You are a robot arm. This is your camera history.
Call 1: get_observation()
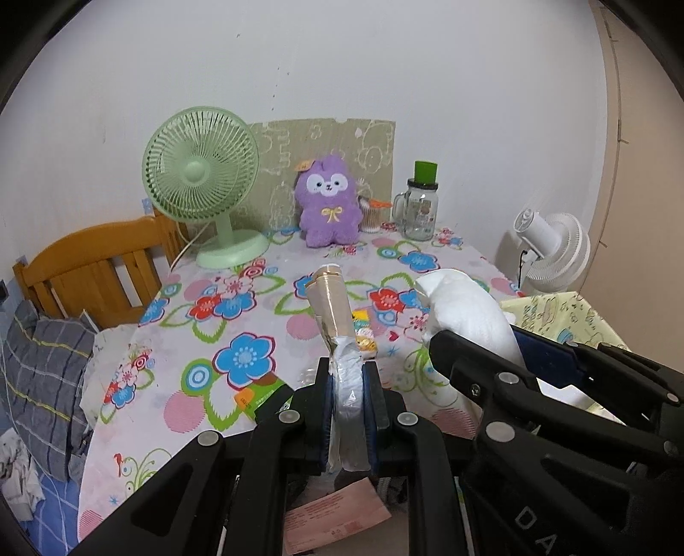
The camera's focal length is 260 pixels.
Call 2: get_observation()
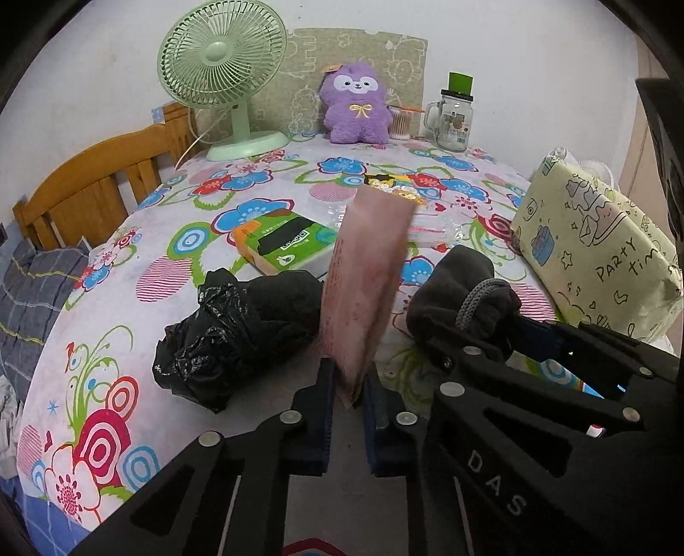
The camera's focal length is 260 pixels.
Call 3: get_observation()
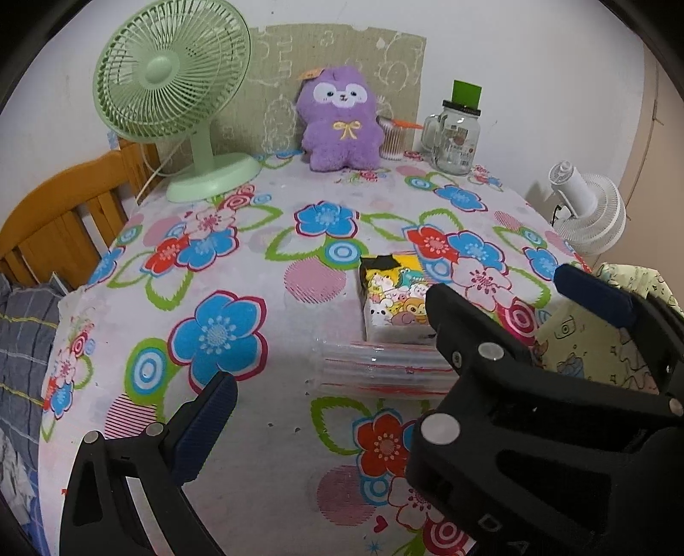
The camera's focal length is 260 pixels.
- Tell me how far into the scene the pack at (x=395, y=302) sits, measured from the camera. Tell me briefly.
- Roughly 17.8 centimetres from the viewpoint.
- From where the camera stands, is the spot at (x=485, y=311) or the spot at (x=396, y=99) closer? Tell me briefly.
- The spot at (x=485, y=311) sits closer.
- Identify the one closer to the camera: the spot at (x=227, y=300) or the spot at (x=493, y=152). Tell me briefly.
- The nearer one is the spot at (x=227, y=300).
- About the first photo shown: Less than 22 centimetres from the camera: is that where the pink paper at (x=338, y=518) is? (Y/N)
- Y
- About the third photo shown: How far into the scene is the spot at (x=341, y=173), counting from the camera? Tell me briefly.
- It's roughly 38.6 centimetres from the lens.
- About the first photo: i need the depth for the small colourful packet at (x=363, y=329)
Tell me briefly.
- 31.9 centimetres from the camera.
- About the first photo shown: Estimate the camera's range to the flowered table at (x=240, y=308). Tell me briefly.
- About 39.2 centimetres.
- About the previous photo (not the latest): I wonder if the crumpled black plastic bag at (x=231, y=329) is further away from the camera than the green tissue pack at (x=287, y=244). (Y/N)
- N
